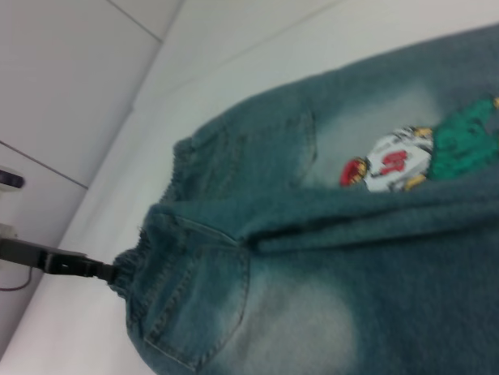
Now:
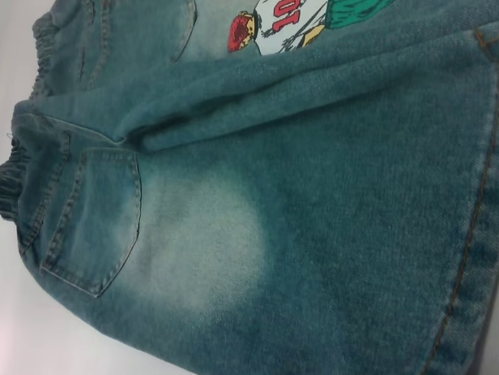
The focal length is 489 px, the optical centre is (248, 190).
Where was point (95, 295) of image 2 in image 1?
[194, 369]
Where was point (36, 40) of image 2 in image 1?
[175, 156]
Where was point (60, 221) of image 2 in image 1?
[168, 302]
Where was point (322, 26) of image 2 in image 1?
[424, 176]
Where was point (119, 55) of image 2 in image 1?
[244, 176]
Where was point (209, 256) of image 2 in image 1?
[304, 346]
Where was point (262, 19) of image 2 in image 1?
[372, 165]
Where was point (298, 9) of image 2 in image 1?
[403, 161]
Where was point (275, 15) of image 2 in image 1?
[383, 162]
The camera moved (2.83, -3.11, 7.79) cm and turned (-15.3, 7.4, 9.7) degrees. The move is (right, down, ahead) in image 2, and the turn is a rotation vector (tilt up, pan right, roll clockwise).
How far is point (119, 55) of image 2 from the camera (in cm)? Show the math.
In image 1: (244, 176)
Lens distortion: small
Corrected for the turn = (244, 176) rotated by (15.3, -7.4, -9.7) degrees = (165, 47)
Shift in x = 165 - 119 = 46 px
Pixels from centre = 165 - 248 = -83 px
Depth = (focal length * move right - pixels from centre * move ahead) / shift = (489 * 2.83 - (-83) * 7.79) / 46 = (1383.87 - (-646.57)) / 46 = 2030.44 / 46 = 44.1 cm
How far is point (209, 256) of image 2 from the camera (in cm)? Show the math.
In image 1: (304, 346)
Lens distortion: small
Corrected for the turn = (304, 346) rotated by (15.3, -7.4, -9.7) degrees = (253, 204)
Shift in y = 204 - 256 = -52 px
Pixels from centre = 204 - 190 = 14 px
Depth = (focal length * move down - pixels from centre * move ahead) / shift = (489 * (-3.11) - 14 * 7.79) / (-52) = (-1520.79 - 109.06) / (-52) = -1629.85 / (-52) = 31.3 cm
